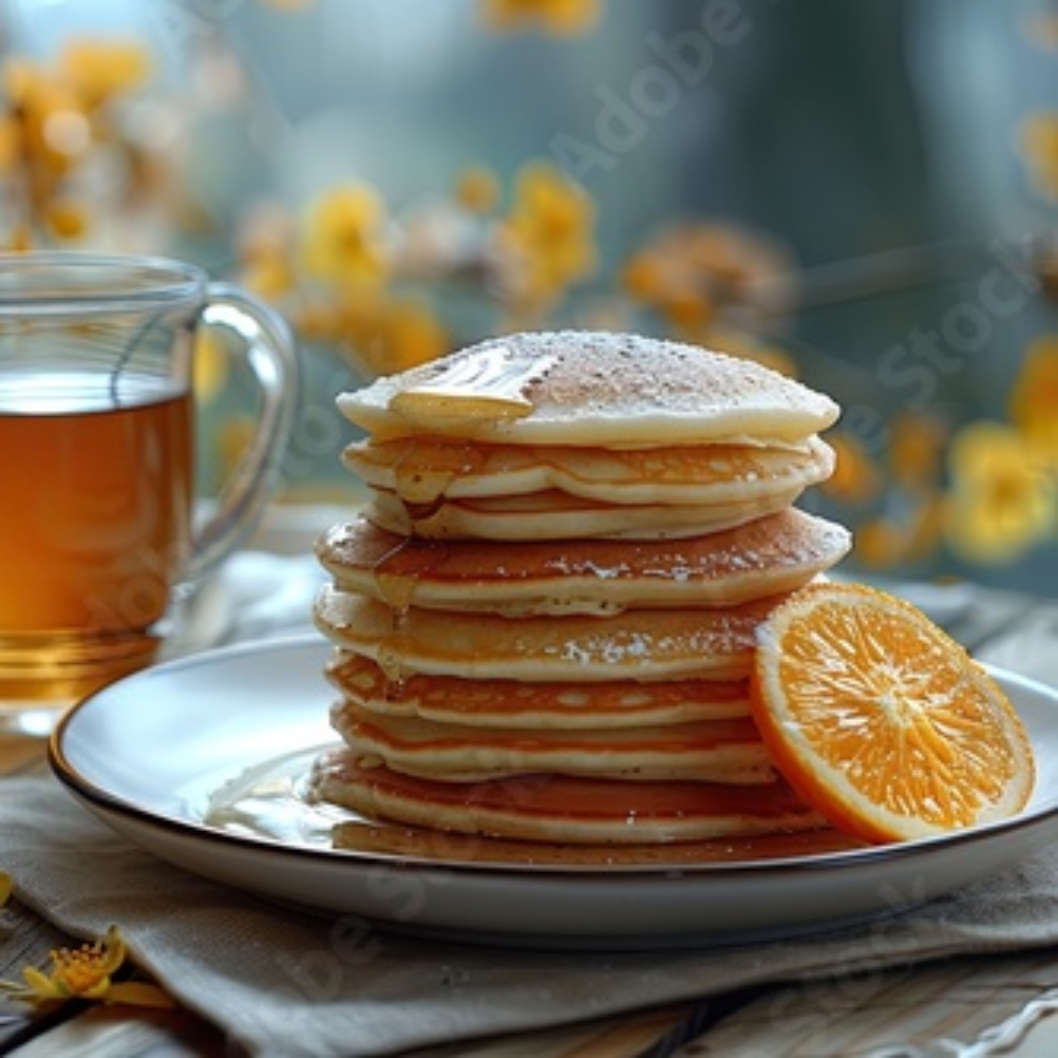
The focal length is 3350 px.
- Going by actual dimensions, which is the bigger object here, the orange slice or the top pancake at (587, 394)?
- The top pancake.
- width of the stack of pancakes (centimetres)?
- 12.0 cm.
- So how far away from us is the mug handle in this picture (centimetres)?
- 89.9 cm.
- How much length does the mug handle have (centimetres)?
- 7.7 cm.
